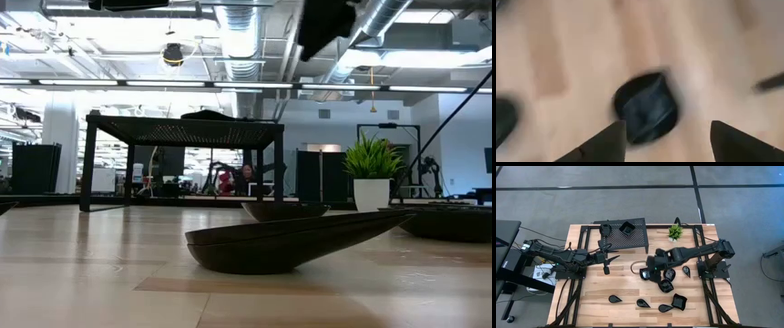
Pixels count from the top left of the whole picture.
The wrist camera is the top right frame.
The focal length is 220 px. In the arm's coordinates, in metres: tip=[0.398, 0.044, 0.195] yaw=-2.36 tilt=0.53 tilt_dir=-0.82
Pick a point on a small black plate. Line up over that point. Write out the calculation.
Small black plate: at (645, 106)
Spot straight below the gripper: (654, 129)
Gap right in the image: about -0.011 m
Gap up in the image: about 0.029 m
Image right, in the arm's axes = (cos(yaw), sin(yaw)) = (cos(-2.36), sin(-2.36)) = (-0.710, -0.704)
Image up, in the arm's axes = (-sin(yaw), cos(yaw)) = (0.704, -0.710)
Move = gap right * image right + gap up * image up = -0.011 * (-0.710, -0.704) + 0.029 * (0.704, -0.710) = (0.028, -0.013) m
New position = tip + move = (0.398, 0.044) + (0.028, -0.013) = (0.426, 0.031) m
Length of the move = sqrt(0.028^2 + (-0.013)^2) = 0.031 m
Lined up already (within 0.02 m)? 0.031 >= 0.02, so no
